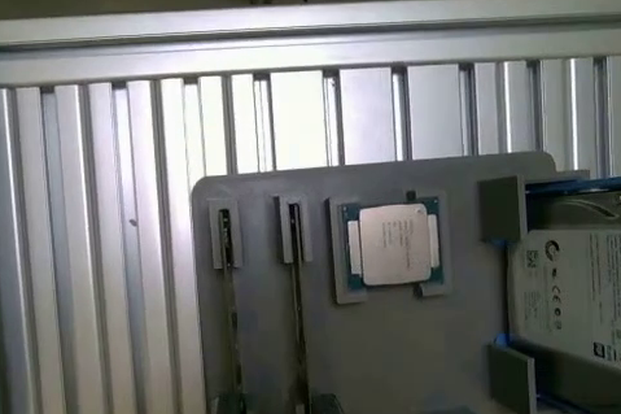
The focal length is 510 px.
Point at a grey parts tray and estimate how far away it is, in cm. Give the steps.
Position in the image: (399, 352)
Edge pixels: (202, 329), (505, 315)
Span in the image = √((505 − 202)² + (329 − 315)²) = 303 px
True span ≈ 17.4 cm
Distance = focal length × true span / span in the image = 510 × 17.4 / 303 = 29.3 cm
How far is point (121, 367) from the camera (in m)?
0.29
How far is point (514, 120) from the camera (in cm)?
29.6
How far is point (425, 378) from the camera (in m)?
0.29
